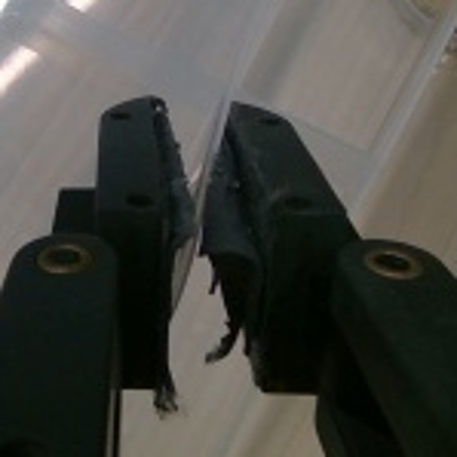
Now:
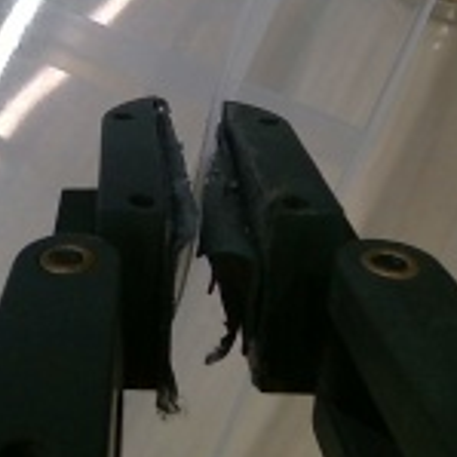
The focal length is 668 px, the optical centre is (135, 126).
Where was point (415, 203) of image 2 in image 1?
[410, 227]
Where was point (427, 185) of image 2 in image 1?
[423, 210]
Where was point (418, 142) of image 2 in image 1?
[416, 168]
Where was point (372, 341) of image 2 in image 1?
on the gripper
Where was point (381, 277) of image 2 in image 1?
on the gripper
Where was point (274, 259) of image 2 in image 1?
on the gripper
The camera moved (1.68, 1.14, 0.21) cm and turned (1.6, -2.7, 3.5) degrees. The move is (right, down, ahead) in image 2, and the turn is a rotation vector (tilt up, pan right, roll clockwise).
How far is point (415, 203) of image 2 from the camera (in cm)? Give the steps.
In image 1: (410, 227)
Lens distortion: small
Without the rotation = (410, 227) rotated by (-1.6, 2.7, -3.5) degrees = (455, 230)
Shift in x = 455 - 415 = 40 px
Pixels from centre = 455 - 135 = 320 px
Depth = (focal length * move right - pixels from centre * move ahead) / shift = (668 * 1.68 - 320 * 0.21) / 40 = (1122.24 - 67.2) / 40 = 1055.04 / 40 = 26.4 cm
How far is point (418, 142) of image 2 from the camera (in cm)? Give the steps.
In image 1: (416, 168)
Lens distortion: small
Without the rotation = (416, 168) rotated by (-1.6, 2.7, -3.5) degrees = (457, 169)
Shift in x = 457 - 418 = 39 px
Pixels from centre = 457 - 135 = 322 px
Depth = (focal length * move right - pixels from centre * move ahead) / shift = (668 * 1.68 - 322 * 0.21) / 39 = (1122.24 - 67.62) / 39 = 1054.62 / 39 = 27.0 cm
